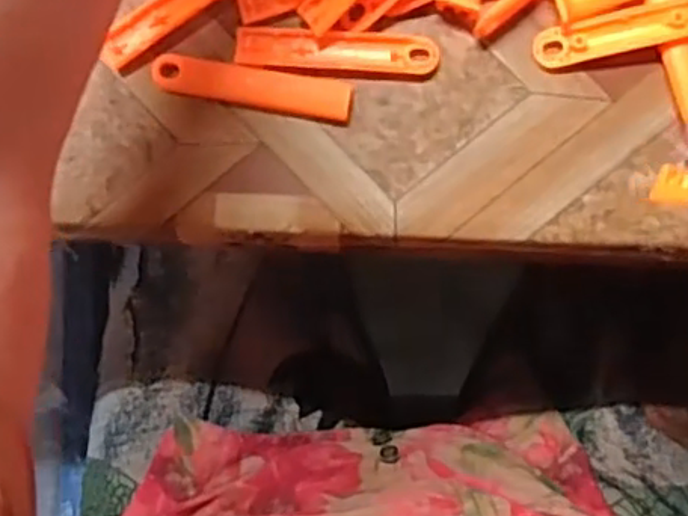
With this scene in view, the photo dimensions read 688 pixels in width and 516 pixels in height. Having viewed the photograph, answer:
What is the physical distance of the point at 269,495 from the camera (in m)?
0.445

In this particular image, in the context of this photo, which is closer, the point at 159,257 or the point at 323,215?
the point at 323,215

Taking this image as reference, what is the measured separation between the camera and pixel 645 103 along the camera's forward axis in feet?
1.089

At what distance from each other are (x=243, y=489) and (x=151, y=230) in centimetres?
16.6

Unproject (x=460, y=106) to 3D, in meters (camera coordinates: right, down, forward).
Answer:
(0.045, -0.058, 0.336)

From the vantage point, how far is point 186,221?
34.1 centimetres

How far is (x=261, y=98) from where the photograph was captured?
1.099ft

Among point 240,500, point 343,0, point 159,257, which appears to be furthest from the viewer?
point 159,257

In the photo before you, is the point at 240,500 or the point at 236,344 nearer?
the point at 240,500

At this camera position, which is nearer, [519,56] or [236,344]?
[519,56]

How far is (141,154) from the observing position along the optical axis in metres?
0.340

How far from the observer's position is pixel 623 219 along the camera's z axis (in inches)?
13.08

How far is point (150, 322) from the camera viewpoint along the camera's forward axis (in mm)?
493

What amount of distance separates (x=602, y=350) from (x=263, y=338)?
0.187 meters

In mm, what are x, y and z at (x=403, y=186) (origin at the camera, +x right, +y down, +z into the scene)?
(23, -27, 336)

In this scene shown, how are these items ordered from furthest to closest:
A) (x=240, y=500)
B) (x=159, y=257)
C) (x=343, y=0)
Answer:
(x=159, y=257)
(x=240, y=500)
(x=343, y=0)

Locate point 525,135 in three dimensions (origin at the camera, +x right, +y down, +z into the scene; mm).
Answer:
(69, -47, 335)

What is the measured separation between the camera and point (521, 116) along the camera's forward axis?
1.099 ft

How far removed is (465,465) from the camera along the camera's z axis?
1.511ft

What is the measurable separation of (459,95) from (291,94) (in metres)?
0.064

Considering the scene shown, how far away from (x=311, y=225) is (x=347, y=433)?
0.626 feet

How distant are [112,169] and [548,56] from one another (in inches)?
6.80
